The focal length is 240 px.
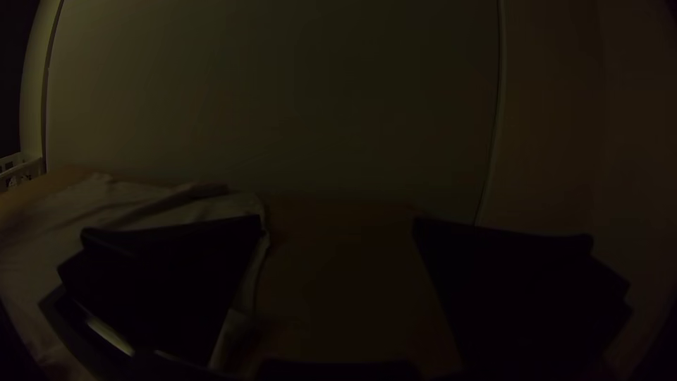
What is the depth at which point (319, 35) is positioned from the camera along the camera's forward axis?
0.526 metres

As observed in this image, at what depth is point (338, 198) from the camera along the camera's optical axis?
2.008 ft

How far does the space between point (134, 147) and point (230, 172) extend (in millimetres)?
335

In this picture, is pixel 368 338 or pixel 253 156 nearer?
pixel 368 338

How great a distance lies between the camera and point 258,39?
51.2cm

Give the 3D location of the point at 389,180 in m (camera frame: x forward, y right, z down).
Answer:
(0.618, 0.135, 0.050)

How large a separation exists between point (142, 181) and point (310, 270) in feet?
1.869

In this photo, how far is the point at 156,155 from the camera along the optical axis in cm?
54.0

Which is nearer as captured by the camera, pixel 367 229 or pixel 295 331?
pixel 295 331

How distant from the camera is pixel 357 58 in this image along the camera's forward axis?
1.797 ft

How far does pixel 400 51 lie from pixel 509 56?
1.283ft

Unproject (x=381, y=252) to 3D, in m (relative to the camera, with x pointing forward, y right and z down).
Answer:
(0.360, 0.069, 0.144)

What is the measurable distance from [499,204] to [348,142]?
0.550 meters

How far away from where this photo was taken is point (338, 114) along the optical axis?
0.571 metres

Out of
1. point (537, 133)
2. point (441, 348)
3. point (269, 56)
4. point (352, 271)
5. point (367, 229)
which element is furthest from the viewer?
point (537, 133)

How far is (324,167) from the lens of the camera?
1.947 ft

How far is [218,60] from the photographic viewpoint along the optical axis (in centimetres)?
51.1

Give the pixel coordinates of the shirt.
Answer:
[43,246]
